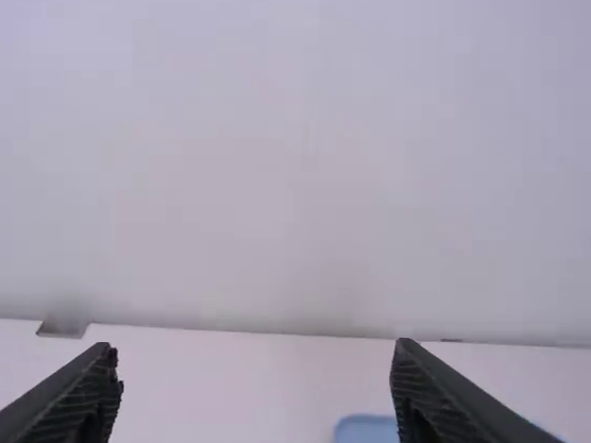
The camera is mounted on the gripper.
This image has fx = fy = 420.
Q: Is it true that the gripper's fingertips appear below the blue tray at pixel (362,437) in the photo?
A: no
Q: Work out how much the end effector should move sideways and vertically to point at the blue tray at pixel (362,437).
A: 12.2 cm to the right; 35.8 cm down
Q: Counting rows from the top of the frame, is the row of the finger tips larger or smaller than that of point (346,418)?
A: smaller
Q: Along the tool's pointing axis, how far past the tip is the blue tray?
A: 23.7 cm
